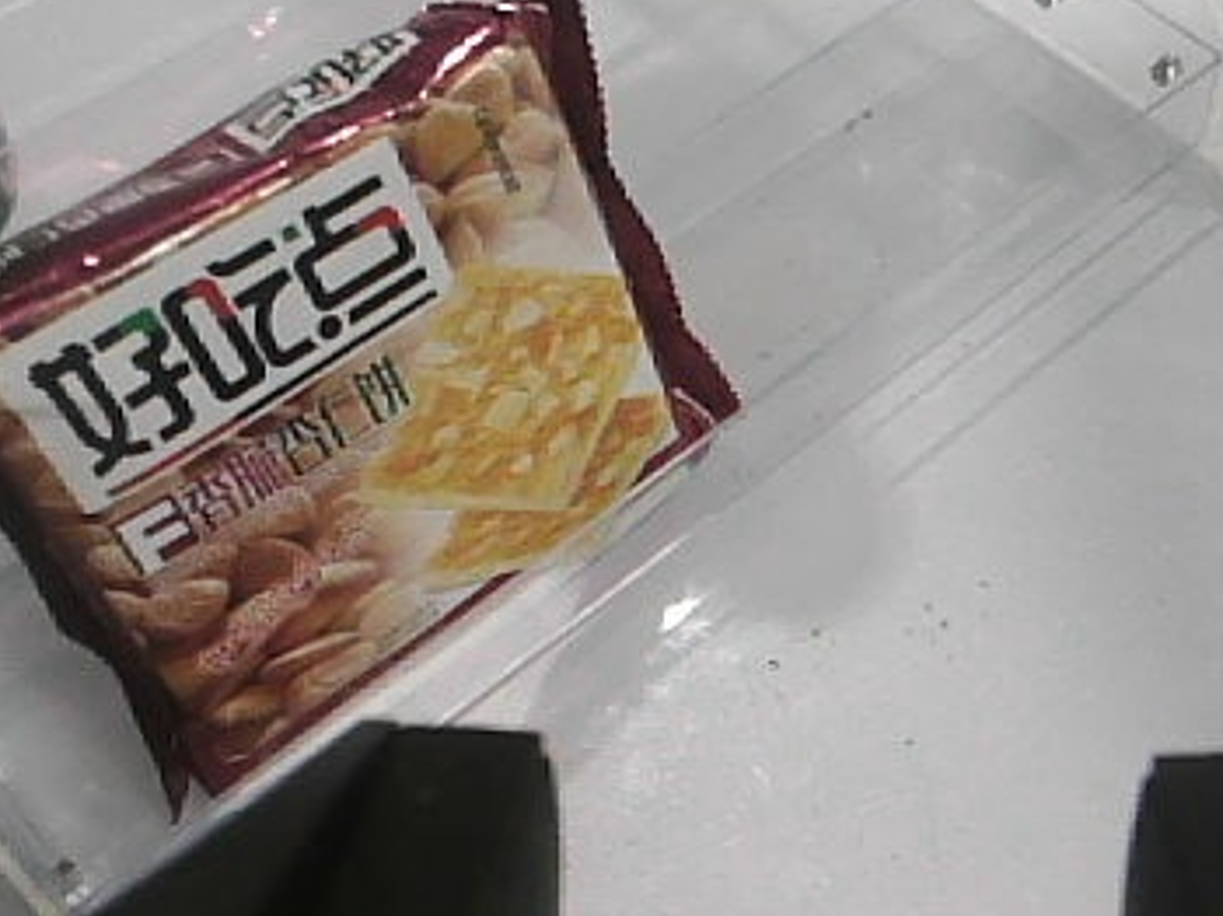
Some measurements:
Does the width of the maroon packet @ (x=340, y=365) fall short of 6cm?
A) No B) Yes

A

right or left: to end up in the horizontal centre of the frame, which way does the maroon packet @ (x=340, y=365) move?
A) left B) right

B

